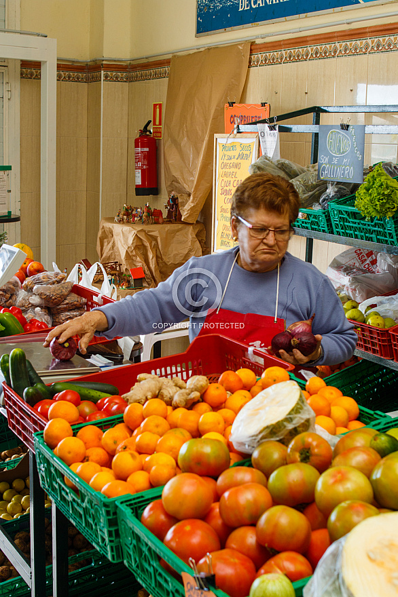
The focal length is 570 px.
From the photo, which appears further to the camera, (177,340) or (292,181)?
(177,340)

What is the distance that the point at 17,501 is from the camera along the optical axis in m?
2.52

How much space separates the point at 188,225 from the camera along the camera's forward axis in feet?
16.4

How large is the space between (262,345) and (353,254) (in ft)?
4.20

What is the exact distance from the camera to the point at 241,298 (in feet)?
7.43

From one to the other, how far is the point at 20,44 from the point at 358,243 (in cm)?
414

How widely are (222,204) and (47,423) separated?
9.38 feet

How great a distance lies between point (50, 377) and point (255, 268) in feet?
2.87

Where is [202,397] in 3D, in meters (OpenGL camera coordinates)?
(0.01, -0.26, -1.51)

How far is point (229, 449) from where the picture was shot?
4.12ft

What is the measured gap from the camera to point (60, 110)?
624 centimetres

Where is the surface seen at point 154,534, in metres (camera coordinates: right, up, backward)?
(-0.08, -0.41, -1.00)

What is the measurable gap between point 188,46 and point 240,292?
11.8ft

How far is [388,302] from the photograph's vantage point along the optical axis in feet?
9.06

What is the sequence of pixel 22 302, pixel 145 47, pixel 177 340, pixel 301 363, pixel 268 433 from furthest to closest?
pixel 145 47 → pixel 177 340 → pixel 22 302 → pixel 301 363 → pixel 268 433

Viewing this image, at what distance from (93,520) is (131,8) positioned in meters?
5.97

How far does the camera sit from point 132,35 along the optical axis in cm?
603

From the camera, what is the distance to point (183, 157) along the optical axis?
4941 millimetres

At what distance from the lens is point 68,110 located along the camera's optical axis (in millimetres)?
6285

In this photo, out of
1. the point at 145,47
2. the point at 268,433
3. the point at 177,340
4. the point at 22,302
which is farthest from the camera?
the point at 145,47

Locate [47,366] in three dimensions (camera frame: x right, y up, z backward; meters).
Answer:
(-0.59, -0.26, -2.22)

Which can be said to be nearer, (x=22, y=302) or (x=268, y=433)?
(x=268, y=433)

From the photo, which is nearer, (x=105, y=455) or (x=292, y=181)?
(x=105, y=455)
